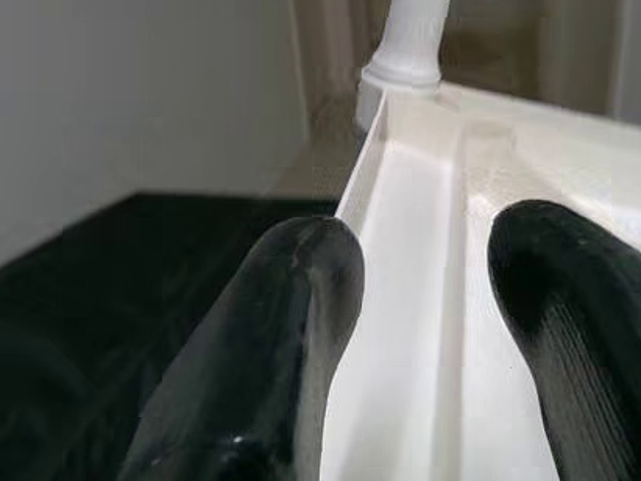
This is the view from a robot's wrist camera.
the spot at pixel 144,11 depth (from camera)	82.2 cm.
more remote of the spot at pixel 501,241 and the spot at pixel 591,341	The spot at pixel 501,241.
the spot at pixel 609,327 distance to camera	6.4 cm.
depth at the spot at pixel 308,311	7.1 cm.
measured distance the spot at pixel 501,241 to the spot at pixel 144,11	82.7 cm.
